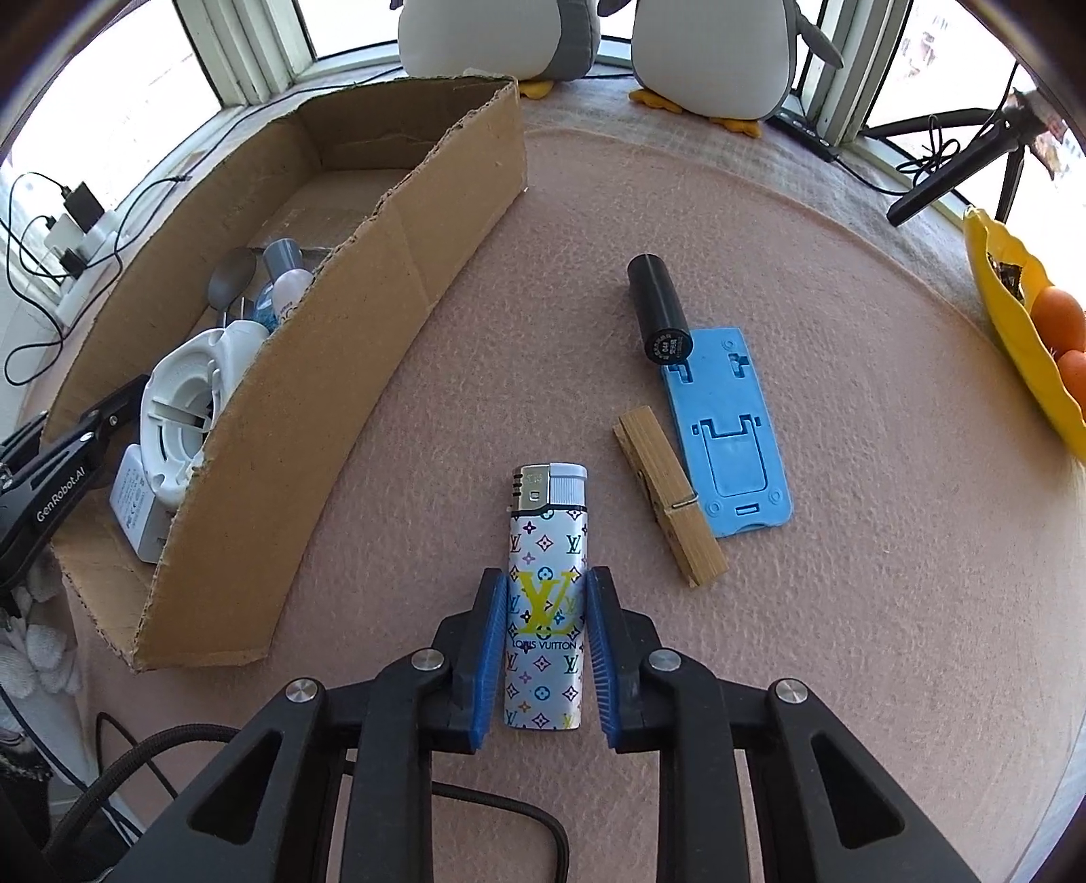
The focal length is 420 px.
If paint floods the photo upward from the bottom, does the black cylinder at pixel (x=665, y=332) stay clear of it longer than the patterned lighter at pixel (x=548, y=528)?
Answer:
Yes.
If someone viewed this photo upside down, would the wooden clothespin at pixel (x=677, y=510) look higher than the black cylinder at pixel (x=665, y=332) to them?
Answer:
Yes.
